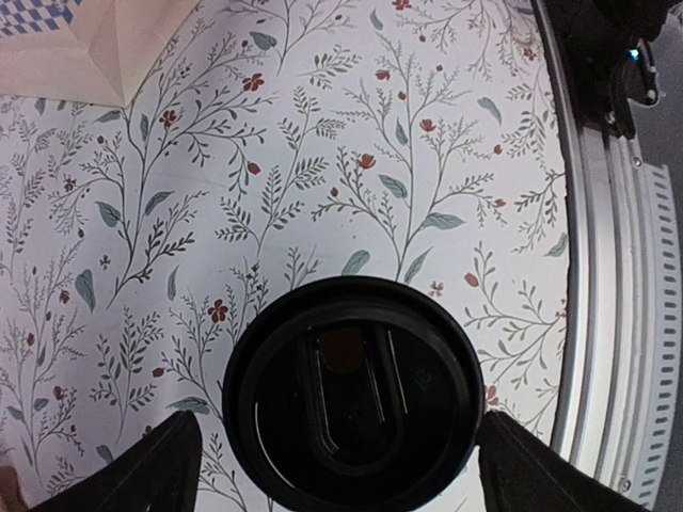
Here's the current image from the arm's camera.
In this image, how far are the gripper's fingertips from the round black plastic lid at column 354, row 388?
roughly 0.015 metres
